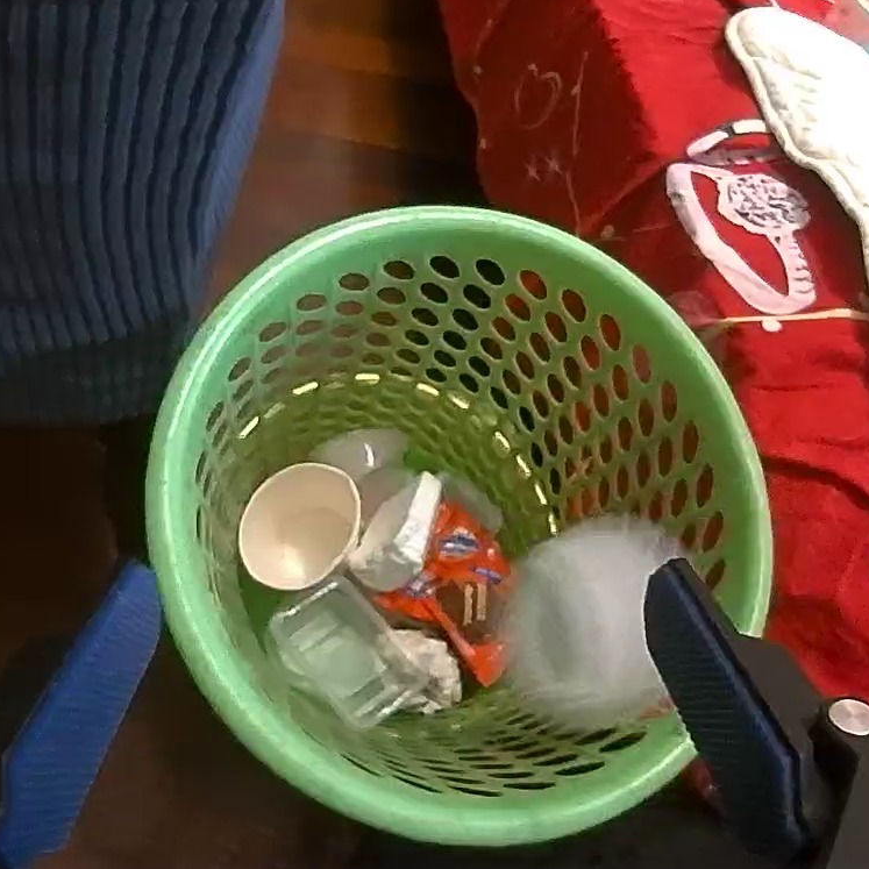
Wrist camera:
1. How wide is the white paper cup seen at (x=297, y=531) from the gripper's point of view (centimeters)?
6.5 centimeters, roughly.
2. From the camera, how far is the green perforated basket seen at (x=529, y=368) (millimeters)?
About 412 millimeters.
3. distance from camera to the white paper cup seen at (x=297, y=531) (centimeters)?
Maybe 40.2 centimeters.
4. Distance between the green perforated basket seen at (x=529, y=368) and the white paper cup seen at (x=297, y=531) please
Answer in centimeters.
Somewhere around 16.4 centimeters.
